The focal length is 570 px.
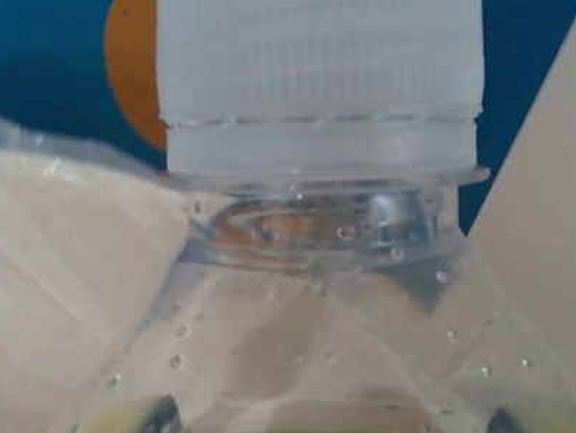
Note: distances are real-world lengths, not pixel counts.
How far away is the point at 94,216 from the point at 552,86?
172 millimetres

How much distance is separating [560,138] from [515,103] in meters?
0.027

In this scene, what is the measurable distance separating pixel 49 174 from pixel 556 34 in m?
0.181

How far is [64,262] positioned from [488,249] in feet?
0.627

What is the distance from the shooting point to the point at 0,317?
191 mm

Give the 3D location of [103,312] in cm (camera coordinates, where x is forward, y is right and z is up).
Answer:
(18.8, -5.9, -3.1)

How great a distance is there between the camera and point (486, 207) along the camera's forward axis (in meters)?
0.266

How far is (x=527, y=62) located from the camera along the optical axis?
22.3 cm

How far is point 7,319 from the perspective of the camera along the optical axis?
19.2cm

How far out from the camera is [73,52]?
278mm

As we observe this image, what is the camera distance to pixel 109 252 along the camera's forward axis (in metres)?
0.171

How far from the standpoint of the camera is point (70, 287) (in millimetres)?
182

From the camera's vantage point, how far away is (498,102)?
0.242 m

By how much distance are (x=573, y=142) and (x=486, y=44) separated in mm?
60

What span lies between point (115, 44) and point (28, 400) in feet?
0.548

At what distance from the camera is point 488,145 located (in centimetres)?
25.5

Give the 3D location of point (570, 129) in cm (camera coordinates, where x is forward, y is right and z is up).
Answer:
(21.1, 10.9, 3.3)

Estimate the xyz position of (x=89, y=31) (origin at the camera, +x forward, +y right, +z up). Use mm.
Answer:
(274, -93, 87)
